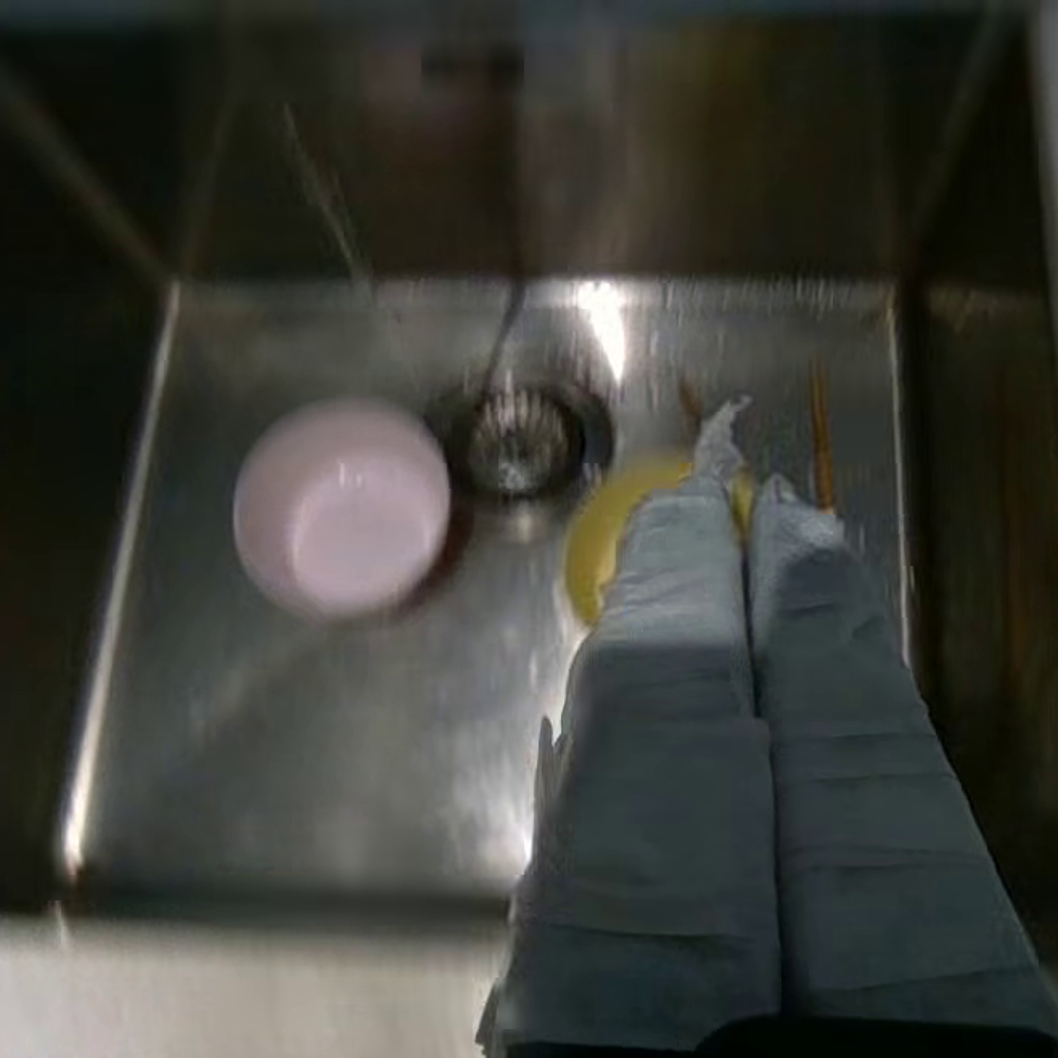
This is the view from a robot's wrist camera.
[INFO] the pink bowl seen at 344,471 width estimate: 124 millimetres
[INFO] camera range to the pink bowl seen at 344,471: 616 millimetres
